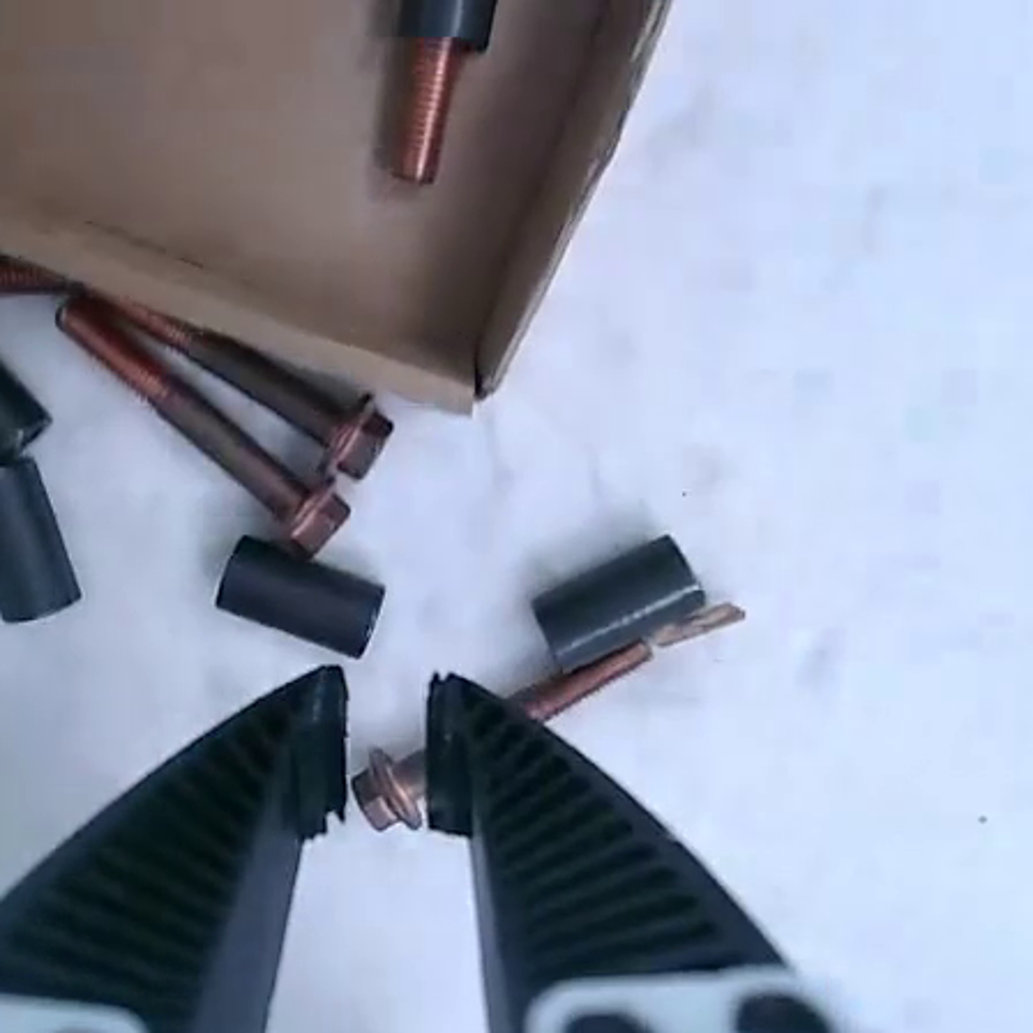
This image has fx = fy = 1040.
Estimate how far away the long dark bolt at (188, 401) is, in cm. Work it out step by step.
Real size ≈ 7.1 cm
Endpoints: (74, 296), (332, 533)
Size in the image = sqrt((332 - 74)^2 + (533 - 296)^2) = 350 px
Distance = focal length * real size / size in the image = 1040 * 7.1 / 350 = 21.1 cm
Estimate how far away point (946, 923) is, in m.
0.25
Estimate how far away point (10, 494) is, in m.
0.22
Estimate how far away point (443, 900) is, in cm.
25.1
